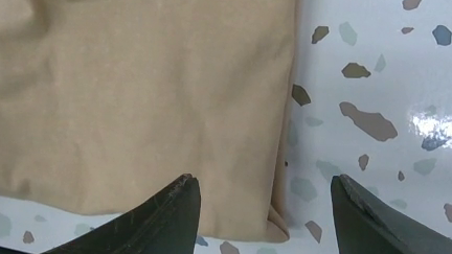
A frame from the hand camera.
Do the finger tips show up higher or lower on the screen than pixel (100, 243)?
Higher
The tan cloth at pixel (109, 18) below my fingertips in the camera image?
No
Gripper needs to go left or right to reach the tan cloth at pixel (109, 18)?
Left
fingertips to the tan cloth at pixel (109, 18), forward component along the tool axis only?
Around 0.104 m
